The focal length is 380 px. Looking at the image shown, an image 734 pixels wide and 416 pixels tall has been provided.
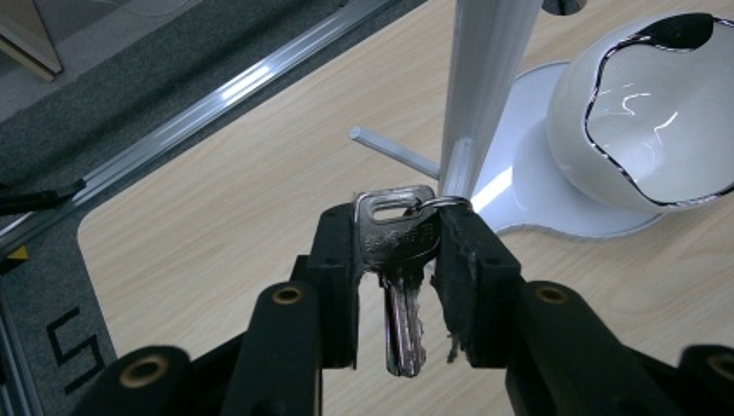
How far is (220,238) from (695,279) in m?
0.404

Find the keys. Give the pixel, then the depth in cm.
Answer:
(399, 260), 10.7 cm

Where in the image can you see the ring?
[445, 207]

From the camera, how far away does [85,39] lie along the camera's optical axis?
133.2 cm

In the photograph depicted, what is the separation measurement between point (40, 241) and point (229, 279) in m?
1.118

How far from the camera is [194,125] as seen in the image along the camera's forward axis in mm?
1130

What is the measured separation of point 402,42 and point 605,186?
0.249 meters

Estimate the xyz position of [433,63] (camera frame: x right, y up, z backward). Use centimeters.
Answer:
(6.9, 15.0, -38.7)

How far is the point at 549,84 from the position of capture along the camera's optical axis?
1.151 feet

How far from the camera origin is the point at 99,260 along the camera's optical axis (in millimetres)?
364

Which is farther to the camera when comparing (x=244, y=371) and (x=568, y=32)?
(x=568, y=32)

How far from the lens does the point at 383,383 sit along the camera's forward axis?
29.9 centimetres

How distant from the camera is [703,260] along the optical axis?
29.8 centimetres

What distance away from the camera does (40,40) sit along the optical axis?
4.239 ft

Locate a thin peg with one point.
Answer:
(393, 151)

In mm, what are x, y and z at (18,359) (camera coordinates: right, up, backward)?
(-915, -396, -981)

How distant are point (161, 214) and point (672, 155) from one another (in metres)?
0.459

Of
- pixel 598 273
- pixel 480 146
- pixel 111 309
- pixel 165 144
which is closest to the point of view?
pixel 480 146

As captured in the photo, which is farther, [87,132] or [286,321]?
[87,132]

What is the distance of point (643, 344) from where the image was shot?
0.286 metres
